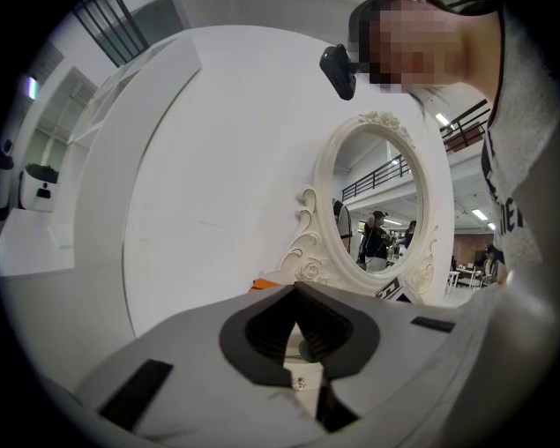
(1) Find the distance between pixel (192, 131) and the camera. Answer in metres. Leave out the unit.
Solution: 0.393
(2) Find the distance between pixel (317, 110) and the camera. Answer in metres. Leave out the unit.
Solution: 0.384
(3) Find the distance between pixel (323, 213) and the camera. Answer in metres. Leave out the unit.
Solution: 0.356
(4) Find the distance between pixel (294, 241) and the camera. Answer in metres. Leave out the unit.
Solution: 0.366
